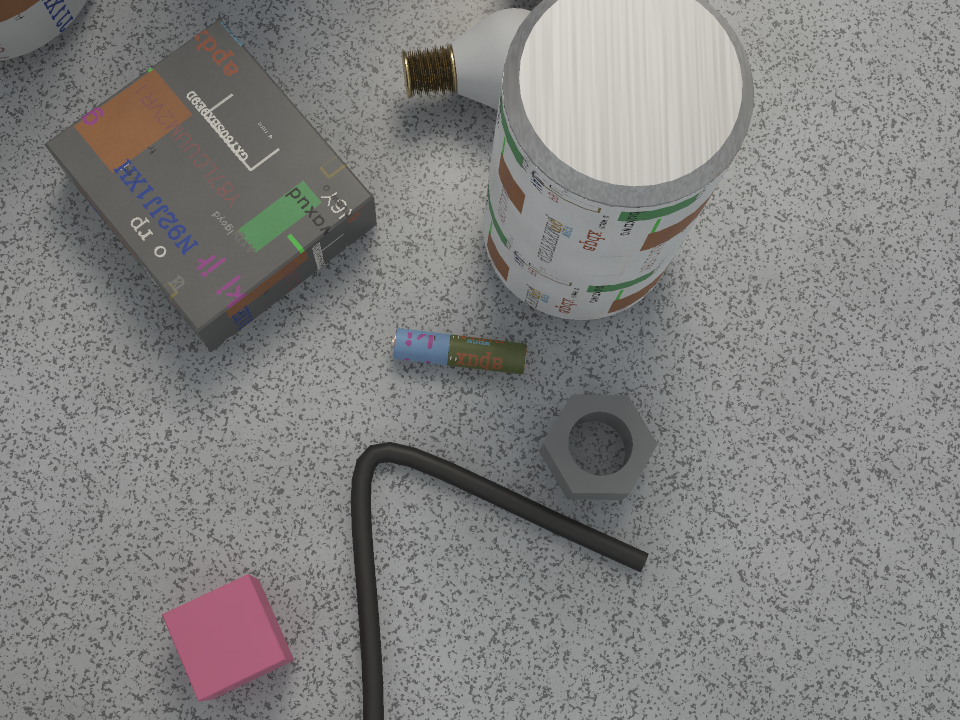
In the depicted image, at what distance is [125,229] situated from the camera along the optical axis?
0.424 m

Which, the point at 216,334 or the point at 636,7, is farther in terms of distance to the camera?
the point at 216,334

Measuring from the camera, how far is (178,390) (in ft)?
1.452

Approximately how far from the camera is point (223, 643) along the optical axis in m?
0.397

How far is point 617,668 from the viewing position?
428 mm

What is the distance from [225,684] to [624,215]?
18.2 centimetres

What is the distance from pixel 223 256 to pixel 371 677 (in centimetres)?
14.1

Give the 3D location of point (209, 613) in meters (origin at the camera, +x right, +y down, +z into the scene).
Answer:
(-0.081, 0.076, 0.399)

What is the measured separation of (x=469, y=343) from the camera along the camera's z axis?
17.32 inches

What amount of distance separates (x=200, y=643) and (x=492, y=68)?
0.207 m

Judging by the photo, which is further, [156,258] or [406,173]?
[406,173]

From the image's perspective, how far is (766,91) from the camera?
1.563 ft

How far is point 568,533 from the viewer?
0.431 meters

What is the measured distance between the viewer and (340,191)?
431 millimetres

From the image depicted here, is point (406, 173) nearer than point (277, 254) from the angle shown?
No

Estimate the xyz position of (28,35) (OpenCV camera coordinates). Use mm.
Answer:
(-154, -111, 452)

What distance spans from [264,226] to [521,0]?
0.435 feet
